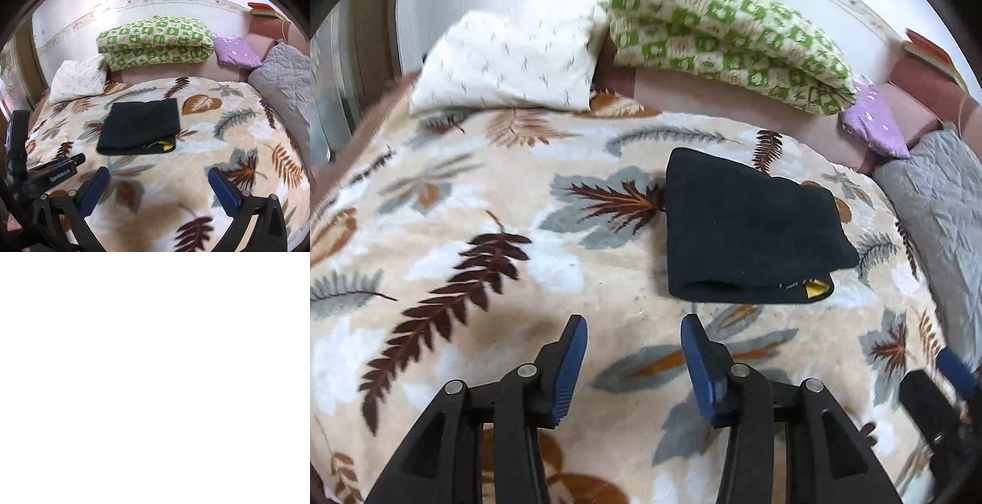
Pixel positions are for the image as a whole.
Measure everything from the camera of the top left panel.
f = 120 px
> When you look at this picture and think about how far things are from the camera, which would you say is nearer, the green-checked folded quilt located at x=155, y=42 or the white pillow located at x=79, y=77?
The green-checked folded quilt.
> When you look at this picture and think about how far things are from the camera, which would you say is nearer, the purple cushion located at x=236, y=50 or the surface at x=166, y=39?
The surface at x=166, y=39.
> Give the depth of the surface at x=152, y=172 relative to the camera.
~22.6cm.
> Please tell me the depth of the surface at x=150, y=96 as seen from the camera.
~43.5cm.
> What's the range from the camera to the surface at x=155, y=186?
~20.6cm.
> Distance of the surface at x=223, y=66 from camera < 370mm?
No.
